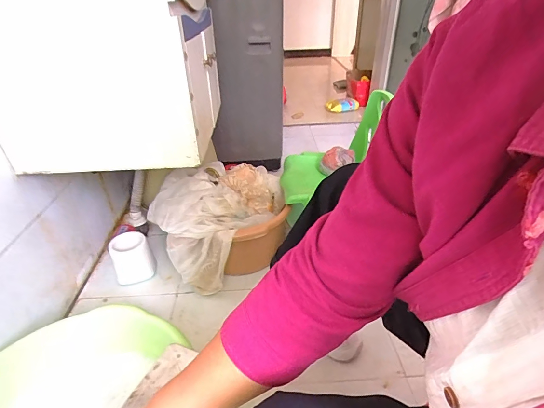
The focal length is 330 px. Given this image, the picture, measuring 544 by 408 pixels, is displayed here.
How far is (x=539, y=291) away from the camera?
17.7 cm

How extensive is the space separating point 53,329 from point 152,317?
0.200 meters

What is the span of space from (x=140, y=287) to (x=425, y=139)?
3.358 ft

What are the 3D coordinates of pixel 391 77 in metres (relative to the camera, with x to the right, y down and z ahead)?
(0.687, -0.725, 1.899)

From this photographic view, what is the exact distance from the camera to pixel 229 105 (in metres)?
1.296

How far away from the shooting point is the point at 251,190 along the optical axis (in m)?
1.000

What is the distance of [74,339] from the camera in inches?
27.74

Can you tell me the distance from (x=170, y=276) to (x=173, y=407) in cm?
73.7

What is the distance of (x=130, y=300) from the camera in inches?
39.71

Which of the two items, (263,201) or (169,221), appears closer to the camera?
(169,221)

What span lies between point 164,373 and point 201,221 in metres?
0.418

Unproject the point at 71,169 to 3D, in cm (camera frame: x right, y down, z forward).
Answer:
(-48.7, -8.4, 80.6)

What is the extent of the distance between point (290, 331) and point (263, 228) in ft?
2.013

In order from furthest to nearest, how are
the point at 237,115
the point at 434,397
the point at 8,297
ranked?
the point at 237,115
the point at 8,297
the point at 434,397

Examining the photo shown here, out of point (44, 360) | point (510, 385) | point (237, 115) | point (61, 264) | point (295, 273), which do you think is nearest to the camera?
point (510, 385)

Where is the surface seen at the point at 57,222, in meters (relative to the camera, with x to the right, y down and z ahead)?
(-0.614, 0.053, 0.947)

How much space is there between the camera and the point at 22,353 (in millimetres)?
676

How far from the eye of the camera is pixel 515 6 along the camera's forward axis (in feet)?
0.522

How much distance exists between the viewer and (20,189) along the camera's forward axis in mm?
808

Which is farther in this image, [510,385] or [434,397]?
[434,397]

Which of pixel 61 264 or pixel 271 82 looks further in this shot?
pixel 271 82

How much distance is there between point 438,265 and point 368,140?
2.953 feet

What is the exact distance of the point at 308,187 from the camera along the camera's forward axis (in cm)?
107.4
